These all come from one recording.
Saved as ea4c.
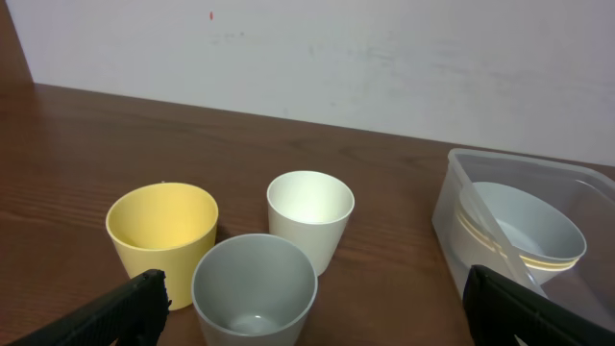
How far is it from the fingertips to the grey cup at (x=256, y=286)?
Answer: 16.4 centimeters from the fingertips.
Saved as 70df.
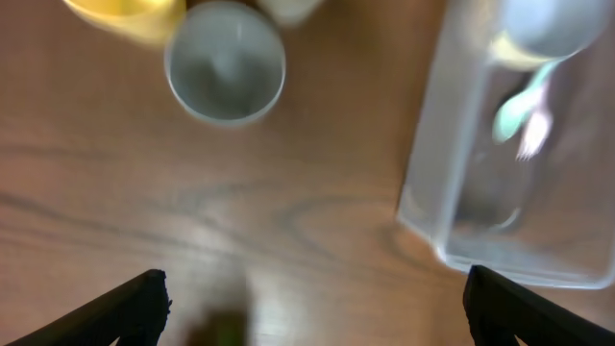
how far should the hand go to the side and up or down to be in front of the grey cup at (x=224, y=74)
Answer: Just 7.8 centimeters to the left and 2.9 centimeters up.
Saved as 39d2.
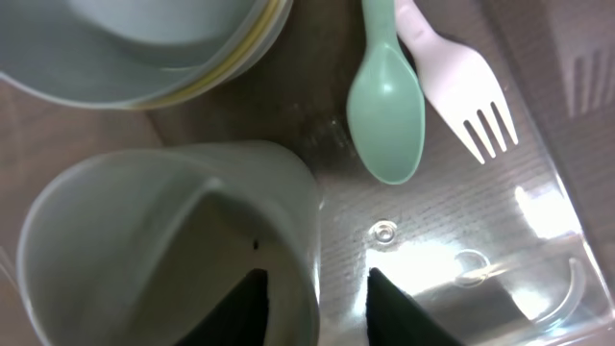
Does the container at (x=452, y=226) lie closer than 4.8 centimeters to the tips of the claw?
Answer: No
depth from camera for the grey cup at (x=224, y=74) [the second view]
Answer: Maybe 28.2 centimeters.
